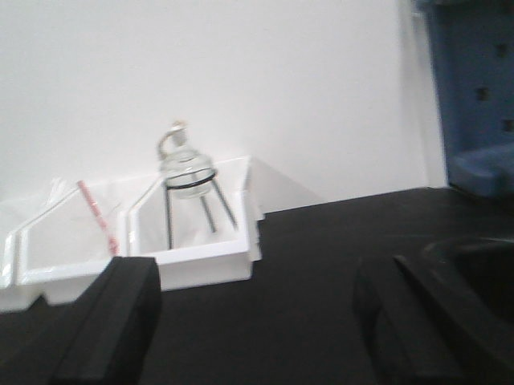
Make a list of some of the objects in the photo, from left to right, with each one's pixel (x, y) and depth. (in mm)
- white bin: [62, 251], 604 mm
- red stick: [113, 245], 638 mm
- clear glass jug: [185, 171], 545 mm
- white bin: [199, 256], 497 mm
- blue plastic container: [472, 41], 592 mm

